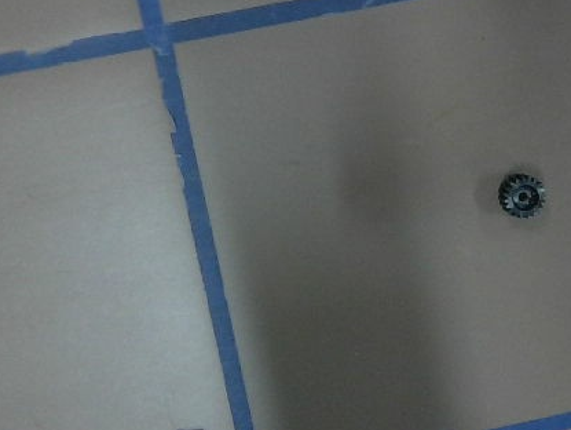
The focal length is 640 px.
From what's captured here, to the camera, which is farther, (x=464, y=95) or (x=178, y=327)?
(x=178, y=327)

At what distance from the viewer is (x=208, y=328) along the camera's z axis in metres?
0.337

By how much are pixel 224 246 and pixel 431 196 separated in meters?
0.108

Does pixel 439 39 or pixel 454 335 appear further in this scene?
pixel 454 335

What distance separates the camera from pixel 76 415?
349 millimetres

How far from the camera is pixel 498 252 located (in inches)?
12.67

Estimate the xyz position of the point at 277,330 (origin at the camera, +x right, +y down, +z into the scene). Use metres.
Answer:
(-0.004, 0.060, 0.335)

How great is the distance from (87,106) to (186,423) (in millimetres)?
171

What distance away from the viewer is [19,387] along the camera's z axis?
34.7cm

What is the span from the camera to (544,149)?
0.311m

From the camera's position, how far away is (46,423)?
35.0cm

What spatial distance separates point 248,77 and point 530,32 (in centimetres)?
14.0

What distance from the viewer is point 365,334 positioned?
13.12 inches

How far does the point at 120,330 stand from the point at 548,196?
0.230 metres

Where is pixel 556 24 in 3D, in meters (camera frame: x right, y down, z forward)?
(0.132, -0.093, 0.300)

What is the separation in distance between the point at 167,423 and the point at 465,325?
166mm

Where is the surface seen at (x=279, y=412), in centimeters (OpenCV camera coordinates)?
(-0.3, 10.5, 34.3)

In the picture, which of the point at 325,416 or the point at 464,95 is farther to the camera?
the point at 325,416

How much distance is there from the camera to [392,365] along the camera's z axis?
1.101ft

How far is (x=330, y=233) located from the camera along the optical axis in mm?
325

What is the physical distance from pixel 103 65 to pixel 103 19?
21 mm
